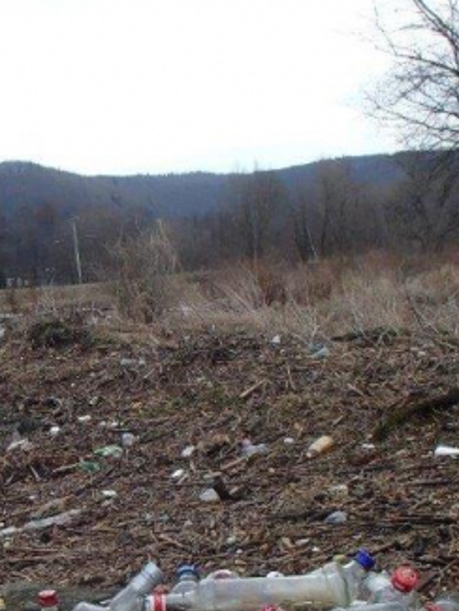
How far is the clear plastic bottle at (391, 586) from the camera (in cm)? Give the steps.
Edges: (363, 586), (419, 582)
Actual size ≈ 17.5 cm
Size in pixels = √((419 - 363)² + (586 - 582)²) = 56 px
Focal length ≈ 780 px
Distance = focal length × actual size / size in pixels = 780 × 17.5 / 56 = 243.8 cm
